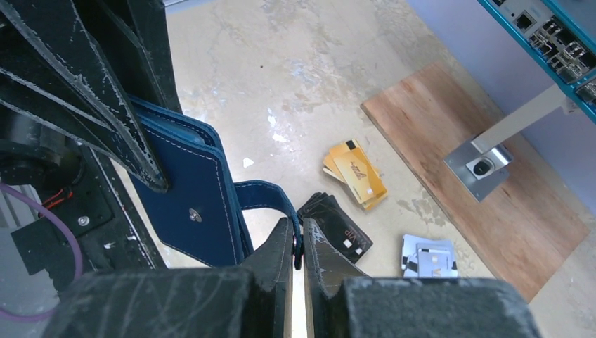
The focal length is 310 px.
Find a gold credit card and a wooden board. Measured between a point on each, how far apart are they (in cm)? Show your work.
Gold credit card: pixel (354, 167), depth ~ 50.9 cm
Wooden board: pixel (522, 229), depth ~ 54.3 cm
Offset in the image plane ~ 32.8 cm
Depth offset = 54.3 - 50.9 = 3.4 cm
Straight-line distance = sqrt(offset in the image plane**2 + depth offset**2) = sqrt(32.8**2 + 3.4**2) = 33.0 cm
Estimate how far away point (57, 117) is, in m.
0.132
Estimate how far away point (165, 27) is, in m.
0.123
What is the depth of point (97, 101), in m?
0.109
